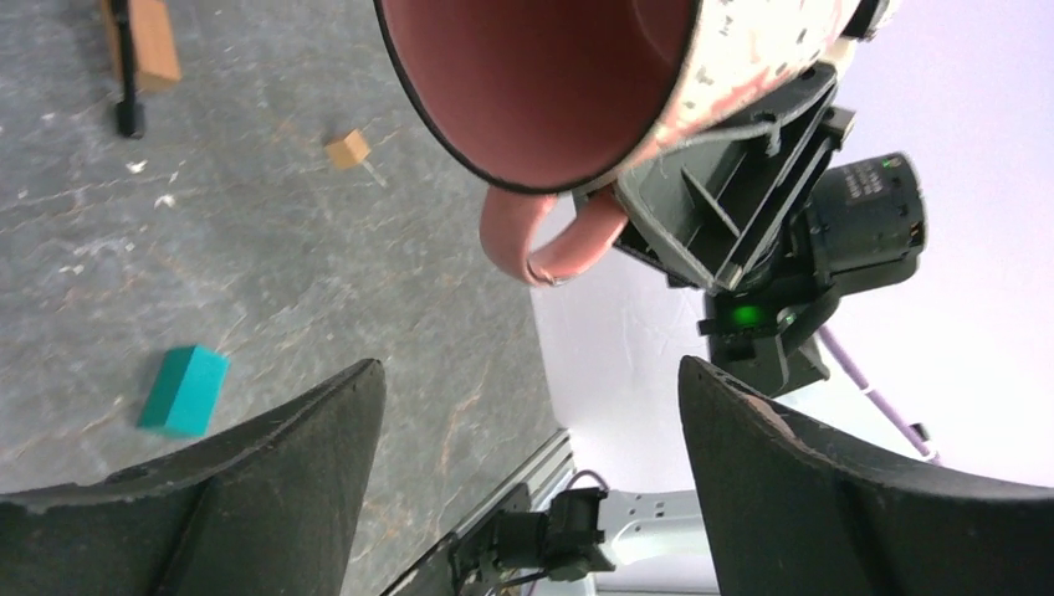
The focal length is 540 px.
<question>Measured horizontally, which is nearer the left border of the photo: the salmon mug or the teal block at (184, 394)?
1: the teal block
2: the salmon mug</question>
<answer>1</answer>
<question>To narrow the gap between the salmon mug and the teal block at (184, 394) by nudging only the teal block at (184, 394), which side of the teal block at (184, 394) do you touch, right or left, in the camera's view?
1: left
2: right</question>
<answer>1</answer>
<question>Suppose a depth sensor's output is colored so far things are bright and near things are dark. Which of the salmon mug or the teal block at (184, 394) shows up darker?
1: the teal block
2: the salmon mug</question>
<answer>2</answer>
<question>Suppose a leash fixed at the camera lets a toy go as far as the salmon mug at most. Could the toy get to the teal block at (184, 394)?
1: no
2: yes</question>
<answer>1</answer>
